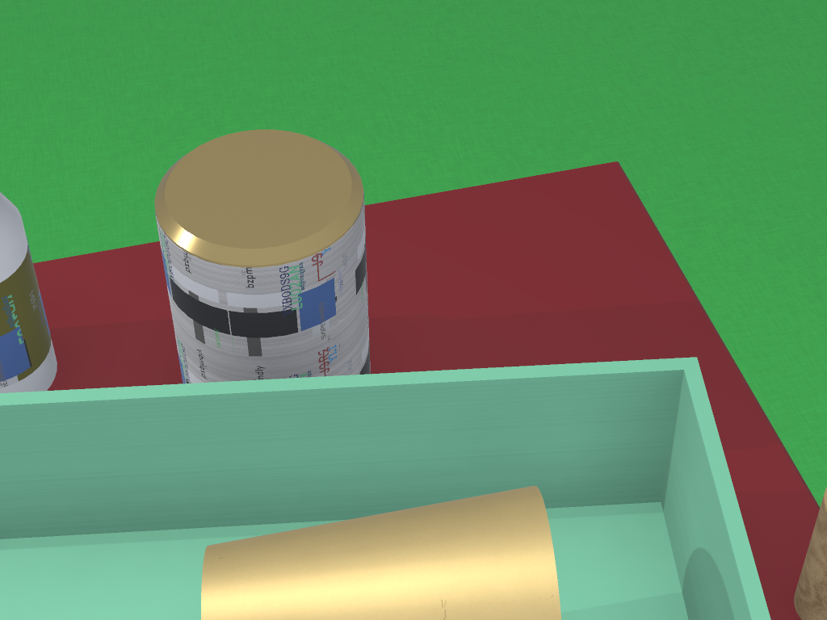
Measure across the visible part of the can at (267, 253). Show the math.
Physical size ≈ 7.2 cm
Endpoints: (162, 259), (365, 249)
Size in pixels = sqrt((365 - 162)^2 + (259 - 249)^2) = 203 px
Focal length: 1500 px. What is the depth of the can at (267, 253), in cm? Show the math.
Distance from the camera = focal length * physical size / size in pixels = 1500 * 7.2 / 203 = 53.2 cm
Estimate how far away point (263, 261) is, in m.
0.507
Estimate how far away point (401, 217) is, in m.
0.687
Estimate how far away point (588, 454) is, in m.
0.542
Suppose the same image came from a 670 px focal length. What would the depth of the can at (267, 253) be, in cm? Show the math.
Distance from the camera = focal length * physical size / size in pixels = 670 * 7.2 / 203 = 23.8 cm
